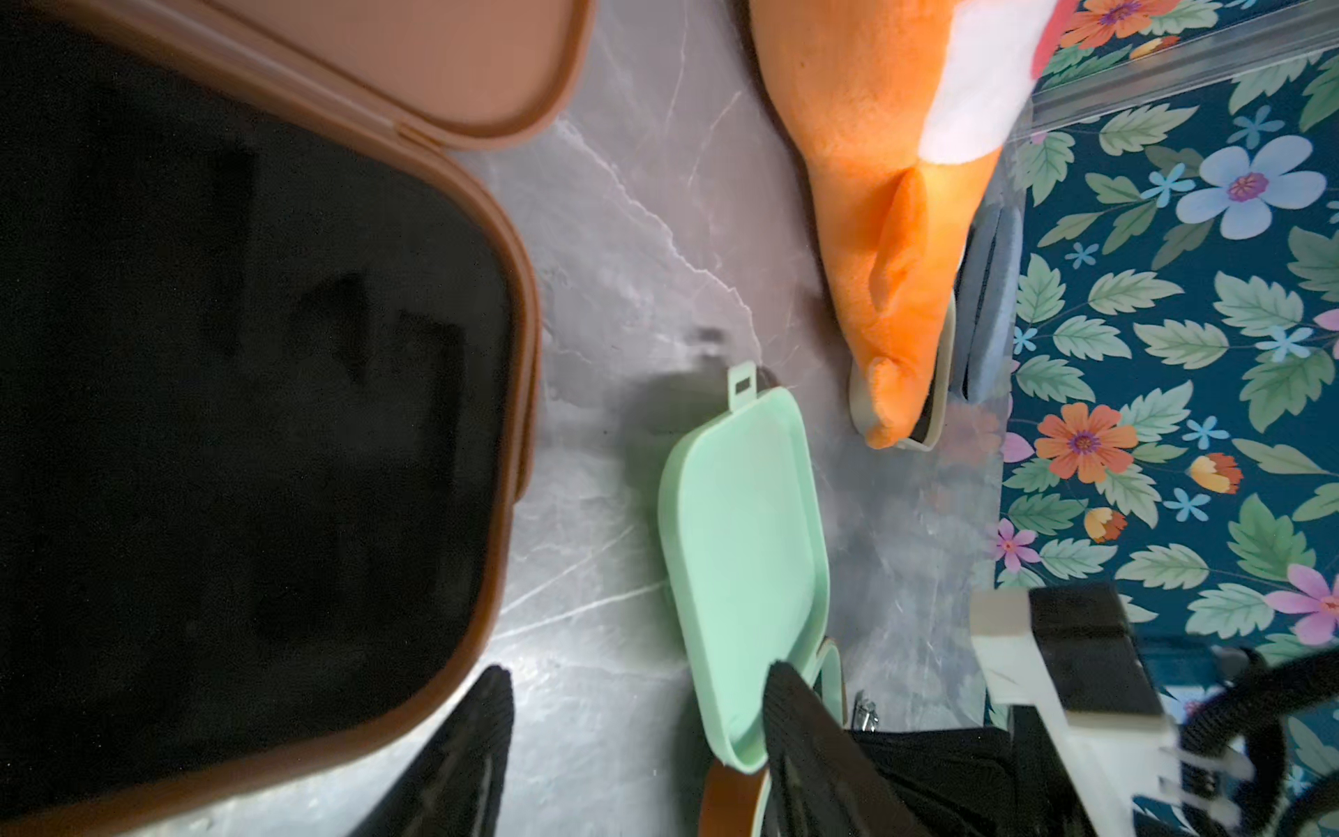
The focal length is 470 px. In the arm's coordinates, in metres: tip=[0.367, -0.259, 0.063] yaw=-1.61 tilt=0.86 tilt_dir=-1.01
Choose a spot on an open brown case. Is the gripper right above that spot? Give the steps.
Open brown case: pixel (525, 326)
Spot straight below the gripper: (529, 613)
Offset right in the image ≈ -0.012 m
Offset up in the image ≈ 0.071 m
Image right, in the arm's axes = (cos(yaw), sin(yaw)) = (cos(-1.61), sin(-1.61)) = (-0.039, -0.999)
Image up, in the arm's axes = (-sin(yaw), cos(yaw)) = (0.999, -0.039)
Move = offset right · image right + offset up · image up = -0.012 · (-0.039, -0.999) + 0.071 · (0.999, -0.039) = (0.071, 0.009) m
Goal = tip + move = (0.367, -0.259) + (0.071, 0.009) = (0.438, -0.250) m
Length of the move = √(0.071² + 0.009²) = 0.072 m
Lined up (within 0.02 m)? 0.072 ≥ 0.02, so no
